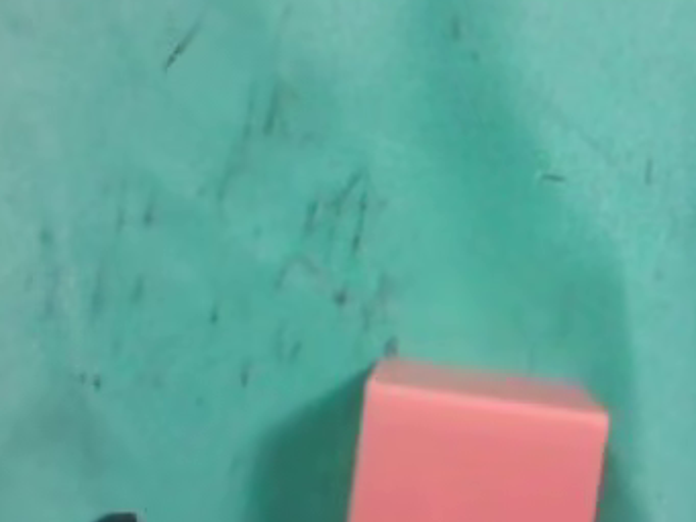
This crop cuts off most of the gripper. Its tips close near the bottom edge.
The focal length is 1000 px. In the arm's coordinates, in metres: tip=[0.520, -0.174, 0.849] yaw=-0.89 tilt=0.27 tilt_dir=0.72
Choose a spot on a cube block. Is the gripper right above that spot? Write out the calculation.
Cube block: at (472, 508)
Where the gripper would land: (435, 513)
Gap right in the image: about 0.005 m
Gap up in the image: about 0.000 m
Image right, in the arm's axes = (cos(yaw), sin(yaw)) = (cos(-0.89), sin(-0.89)) = (0.629, -0.777)
Image up, in the arm's axes = (-sin(yaw), cos(yaw)) = (0.777, 0.629)
Move = gap right * image right + gap up * image up = 0.005 * (0.629, -0.777) + 0.000 * (0.777, 0.629) = (0.003, -0.004) m
Target = tip + move = (0.520, -0.174) + (0.003, -0.004) = (0.523, -0.178) m
Distance to move = sqrt(0.003^2 + (-0.004)^2) = 0.005 m
Lined up (within 0.02 m)? 0.005 < 0.02, so yes
